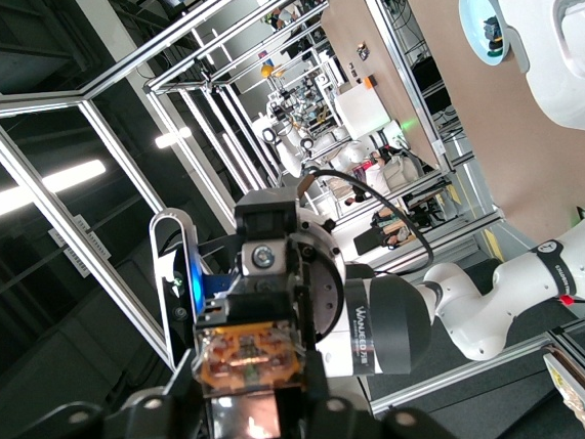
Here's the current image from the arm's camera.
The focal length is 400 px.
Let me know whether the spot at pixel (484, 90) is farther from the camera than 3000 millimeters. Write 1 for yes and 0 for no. 0
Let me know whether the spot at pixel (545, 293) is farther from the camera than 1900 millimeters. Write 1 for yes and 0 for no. 0
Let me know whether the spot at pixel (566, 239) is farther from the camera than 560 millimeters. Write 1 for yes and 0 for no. 1
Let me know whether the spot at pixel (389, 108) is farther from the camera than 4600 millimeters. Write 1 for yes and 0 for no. 0
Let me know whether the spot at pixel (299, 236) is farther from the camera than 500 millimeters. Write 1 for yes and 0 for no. 0
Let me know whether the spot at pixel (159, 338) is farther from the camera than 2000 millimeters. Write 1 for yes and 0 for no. 0
